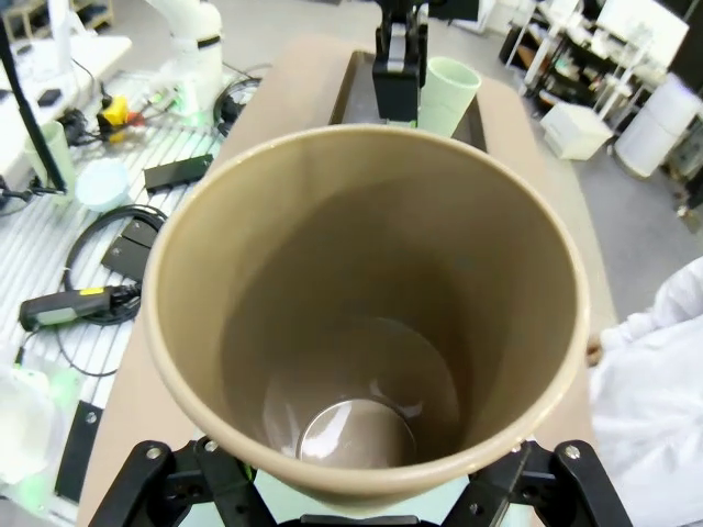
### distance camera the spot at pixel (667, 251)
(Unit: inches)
82.0 in

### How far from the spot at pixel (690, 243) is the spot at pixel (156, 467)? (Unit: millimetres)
3339 mm

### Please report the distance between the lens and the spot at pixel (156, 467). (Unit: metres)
0.083 m

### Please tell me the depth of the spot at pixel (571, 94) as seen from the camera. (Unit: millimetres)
2487 mm

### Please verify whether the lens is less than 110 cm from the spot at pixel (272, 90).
Yep

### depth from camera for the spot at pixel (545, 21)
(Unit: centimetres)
253.1 cm

